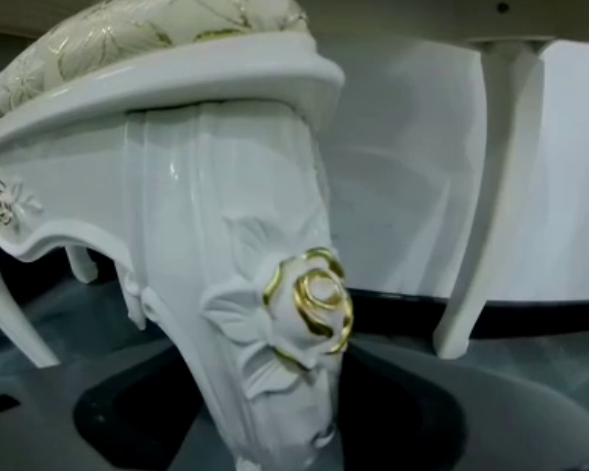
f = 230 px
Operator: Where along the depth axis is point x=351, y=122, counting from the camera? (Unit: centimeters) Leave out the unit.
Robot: 35.5
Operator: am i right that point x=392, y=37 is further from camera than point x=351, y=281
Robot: No.
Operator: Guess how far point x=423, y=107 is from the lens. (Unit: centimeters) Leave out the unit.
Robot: 32.7
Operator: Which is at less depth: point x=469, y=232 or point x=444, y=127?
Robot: point x=444, y=127
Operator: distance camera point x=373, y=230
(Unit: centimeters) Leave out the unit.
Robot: 42.1
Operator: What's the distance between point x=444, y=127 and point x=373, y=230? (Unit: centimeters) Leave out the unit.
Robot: 21.7
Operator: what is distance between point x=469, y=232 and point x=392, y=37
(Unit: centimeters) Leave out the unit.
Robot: 35.5
